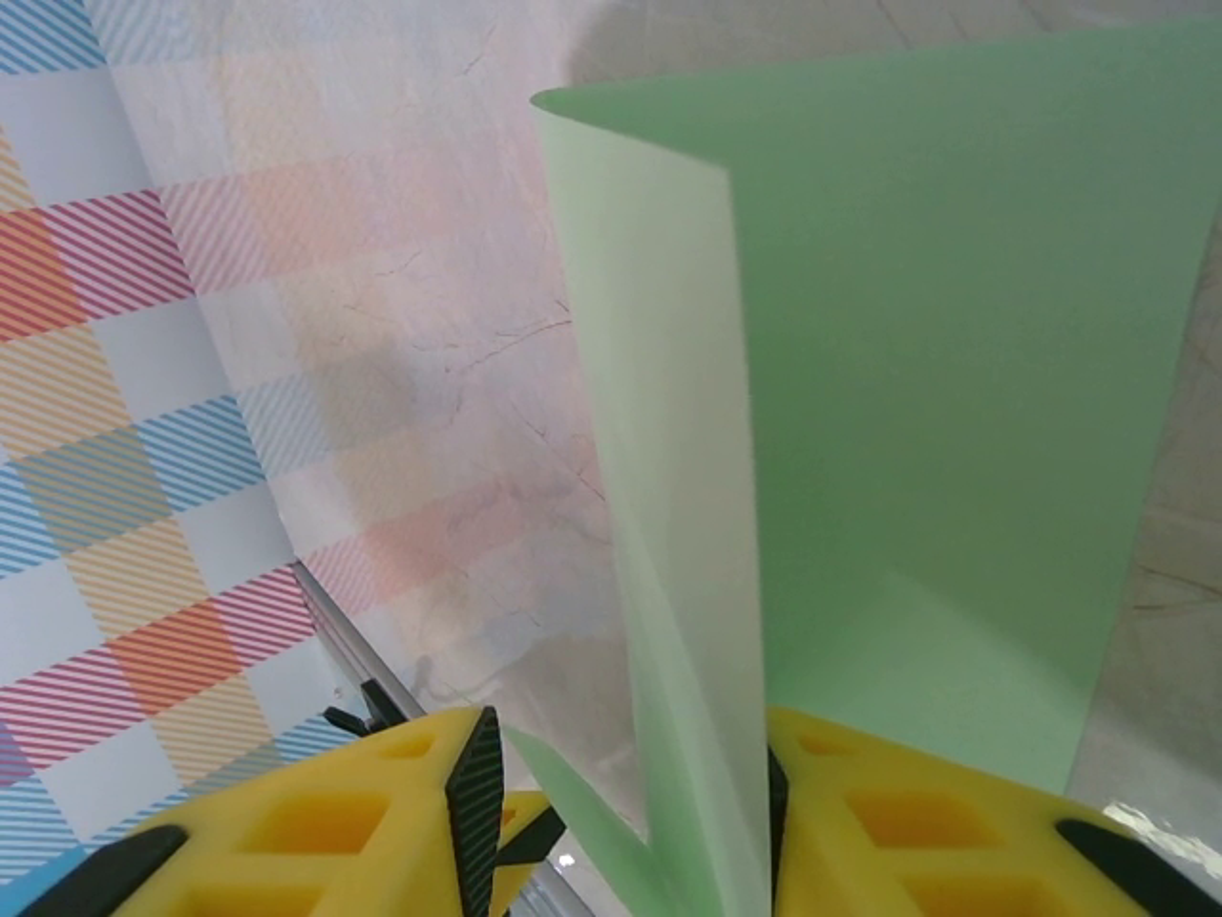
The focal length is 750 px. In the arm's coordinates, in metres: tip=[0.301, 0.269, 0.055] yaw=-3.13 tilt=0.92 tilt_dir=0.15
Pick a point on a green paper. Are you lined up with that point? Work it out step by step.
Green paper: pixel (940, 249)
Going straight down, the gripper lands at: (827, 599)
Gap right in the image ≈ 0.006 m
Gap up in the image ≈ 0.055 m
Image right, in the arm's axes = (cos(yaw), sin(yaw)) = (cos(-3.13), sin(-3.13)) = (-1.000, -0.012)
Image up, in the arm's axes = (-sin(yaw), cos(yaw)) = (0.012, -1.000)
Move = gap right * image right + gap up * image up = 0.006 * (-1.000, -0.012) + 0.055 * (0.012, -1.000) = (-0.005, -0.055) m
New position = tip + move = (0.301, 0.269) + (-0.005, -0.055) = (0.296, 0.214) m
Distance to move = sqrt((-0.005)^2 + (-0.055)^2) = 0.055 m
Lined up (within 0.02 m)? 0.055 >= 0.02, so no
